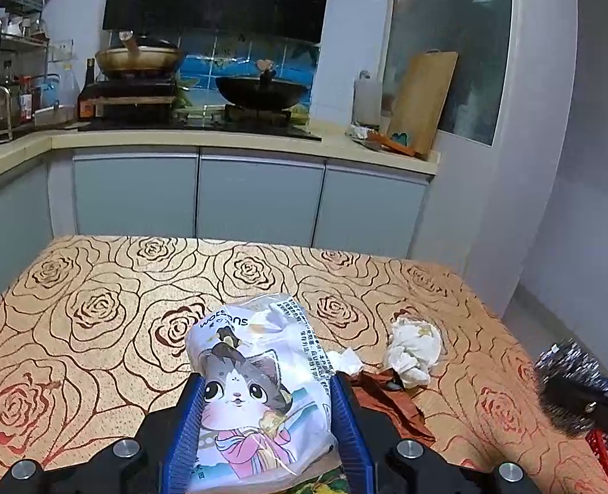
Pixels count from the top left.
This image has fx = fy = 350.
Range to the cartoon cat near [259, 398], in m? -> 0.105 m
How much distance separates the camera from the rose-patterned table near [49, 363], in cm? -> 23.1 cm
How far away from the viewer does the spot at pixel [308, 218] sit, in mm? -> 1073 mm
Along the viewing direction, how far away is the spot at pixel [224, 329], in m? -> 0.127 m
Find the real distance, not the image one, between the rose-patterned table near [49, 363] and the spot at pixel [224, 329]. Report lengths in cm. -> 22.5 cm
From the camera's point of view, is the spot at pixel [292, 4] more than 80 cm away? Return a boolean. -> true
